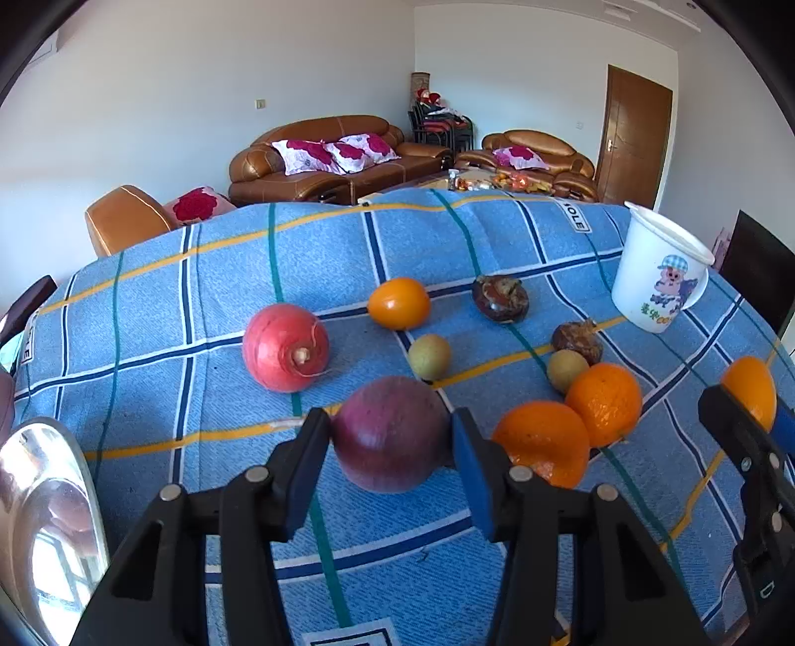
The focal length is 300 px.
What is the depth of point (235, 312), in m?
0.202
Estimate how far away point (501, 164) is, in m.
2.564
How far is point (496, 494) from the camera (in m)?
0.066
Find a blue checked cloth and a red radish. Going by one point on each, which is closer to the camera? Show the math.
Blue checked cloth: pixel (133, 357), depth: about 17.9 cm
Red radish: pixel (285, 342), depth: about 14.7 cm
Depths: 14.7 < 17.9
Closer to the camera: red radish
